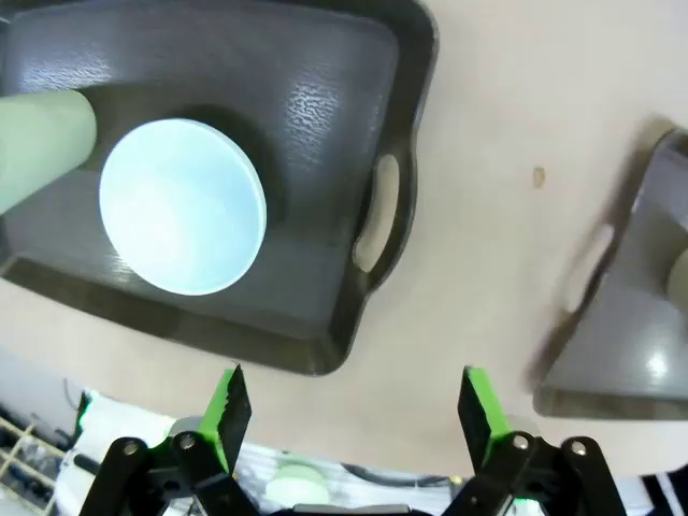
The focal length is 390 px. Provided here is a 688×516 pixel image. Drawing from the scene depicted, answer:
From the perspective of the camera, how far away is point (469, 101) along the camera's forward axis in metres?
0.232

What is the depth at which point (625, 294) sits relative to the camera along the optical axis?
0.284 m

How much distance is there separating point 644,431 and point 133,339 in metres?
0.640

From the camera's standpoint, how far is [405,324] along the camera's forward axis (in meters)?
0.316

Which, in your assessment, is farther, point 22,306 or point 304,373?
point 22,306

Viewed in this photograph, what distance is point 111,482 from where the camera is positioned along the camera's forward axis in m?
0.074

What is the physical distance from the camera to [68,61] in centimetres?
21.9

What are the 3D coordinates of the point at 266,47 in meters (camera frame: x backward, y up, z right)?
(-0.220, 0.139, -0.051)

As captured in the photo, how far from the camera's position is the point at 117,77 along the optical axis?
0.749 ft

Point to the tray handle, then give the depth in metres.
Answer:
(372, 210), 0.264 metres

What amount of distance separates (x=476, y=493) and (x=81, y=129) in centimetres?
31.3

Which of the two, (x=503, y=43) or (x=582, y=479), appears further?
(x=503, y=43)

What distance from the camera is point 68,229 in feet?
0.952

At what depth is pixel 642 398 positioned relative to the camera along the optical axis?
34.4 centimetres

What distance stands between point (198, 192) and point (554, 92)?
24.1 cm

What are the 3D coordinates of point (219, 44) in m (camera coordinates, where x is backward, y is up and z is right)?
(-0.219, 0.145, -0.083)

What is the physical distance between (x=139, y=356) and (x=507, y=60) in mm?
420

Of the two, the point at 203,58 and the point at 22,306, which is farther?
the point at 22,306
